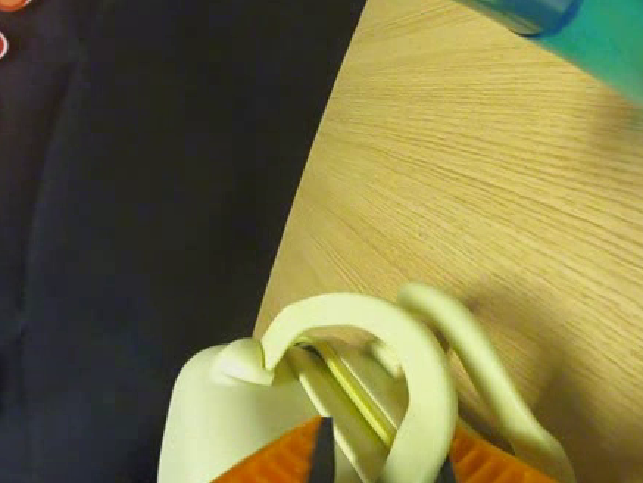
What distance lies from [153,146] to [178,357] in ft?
1.080

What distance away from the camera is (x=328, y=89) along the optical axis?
0.576 metres

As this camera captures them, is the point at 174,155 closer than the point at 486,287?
No

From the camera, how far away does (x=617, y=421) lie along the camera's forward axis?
0.159 m

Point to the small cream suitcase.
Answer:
(218, 427)

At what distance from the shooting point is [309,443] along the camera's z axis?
0.122 metres

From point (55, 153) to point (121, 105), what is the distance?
0.099 metres

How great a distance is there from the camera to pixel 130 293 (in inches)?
22.27

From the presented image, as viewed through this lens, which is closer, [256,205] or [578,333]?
[578,333]

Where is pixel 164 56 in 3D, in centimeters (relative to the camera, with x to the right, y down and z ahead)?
(-18.5, -23.5, 47.8)

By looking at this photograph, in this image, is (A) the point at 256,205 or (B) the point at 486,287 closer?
(B) the point at 486,287

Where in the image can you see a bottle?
[565, 2]

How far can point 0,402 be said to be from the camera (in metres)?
0.529

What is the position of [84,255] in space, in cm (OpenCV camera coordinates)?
(-29.0, 2.1, 52.3)

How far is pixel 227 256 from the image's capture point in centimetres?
60.8

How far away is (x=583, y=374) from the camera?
0.601ft

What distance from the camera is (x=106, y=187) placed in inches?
19.95

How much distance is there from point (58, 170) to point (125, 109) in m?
0.110

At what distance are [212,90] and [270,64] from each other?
0.260ft
